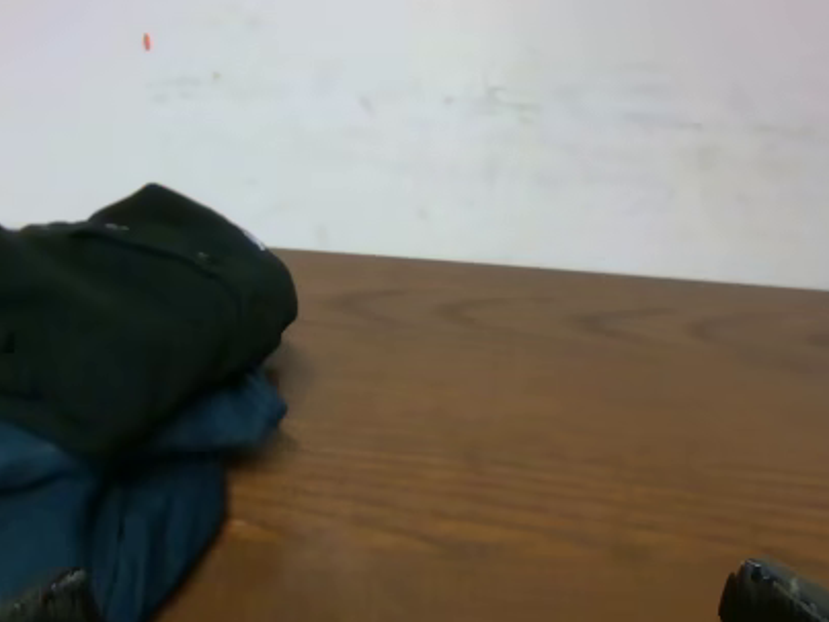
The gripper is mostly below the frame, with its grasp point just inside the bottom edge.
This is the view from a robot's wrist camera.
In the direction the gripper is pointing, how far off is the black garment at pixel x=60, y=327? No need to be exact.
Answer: Still 17 cm.
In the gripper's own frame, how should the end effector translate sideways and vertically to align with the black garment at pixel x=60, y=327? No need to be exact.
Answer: The gripper should go 14 cm left and 3 cm down.
